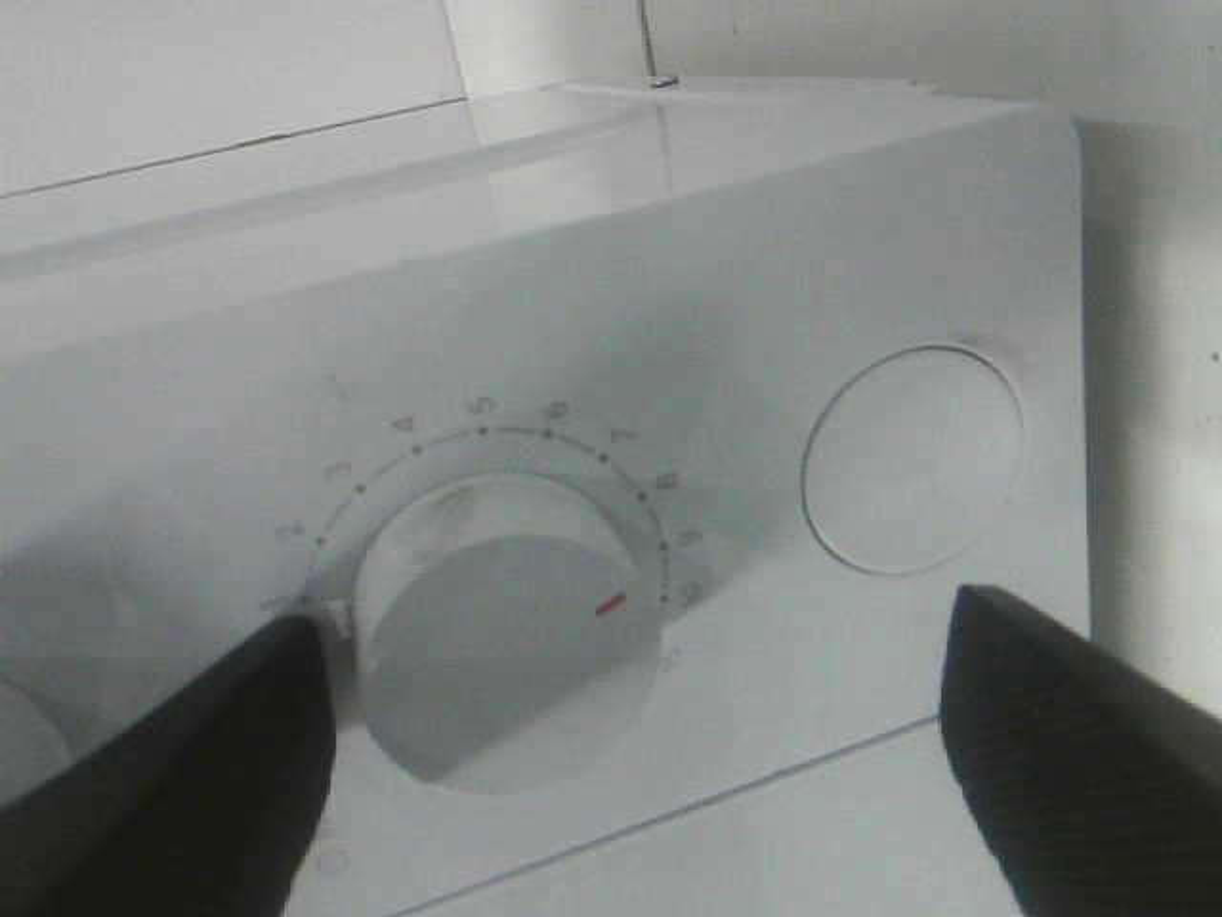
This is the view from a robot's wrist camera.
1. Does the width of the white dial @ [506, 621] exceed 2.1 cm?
yep
